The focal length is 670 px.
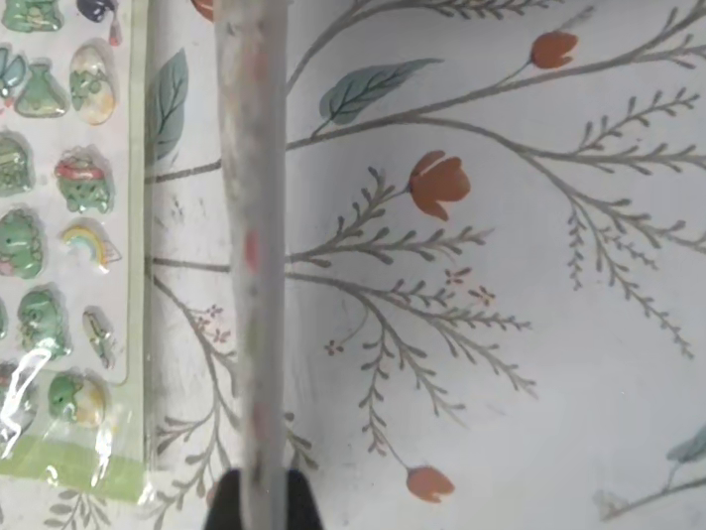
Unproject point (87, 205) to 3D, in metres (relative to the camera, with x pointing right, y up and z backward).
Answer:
(-0.074, 0.015, -0.177)

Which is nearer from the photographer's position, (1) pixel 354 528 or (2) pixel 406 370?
(1) pixel 354 528

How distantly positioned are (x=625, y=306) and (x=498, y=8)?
0.249ft

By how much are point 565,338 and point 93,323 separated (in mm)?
125

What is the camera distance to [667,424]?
0.187m

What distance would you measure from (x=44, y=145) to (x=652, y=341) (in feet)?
0.544

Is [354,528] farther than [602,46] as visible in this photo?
No

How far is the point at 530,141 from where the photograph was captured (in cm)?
17.1

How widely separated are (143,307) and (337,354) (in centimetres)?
5.4

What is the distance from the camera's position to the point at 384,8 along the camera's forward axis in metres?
0.164

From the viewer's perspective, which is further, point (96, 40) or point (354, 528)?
point (96, 40)

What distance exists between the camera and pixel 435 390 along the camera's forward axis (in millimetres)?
187

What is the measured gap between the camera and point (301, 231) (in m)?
0.178

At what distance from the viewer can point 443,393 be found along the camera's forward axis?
0.187 metres

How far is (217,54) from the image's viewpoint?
0.166 m

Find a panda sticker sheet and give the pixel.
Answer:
[252,12]

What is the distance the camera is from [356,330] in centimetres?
18.4

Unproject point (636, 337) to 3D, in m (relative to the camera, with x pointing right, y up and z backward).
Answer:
(0.069, -0.015, -0.182)
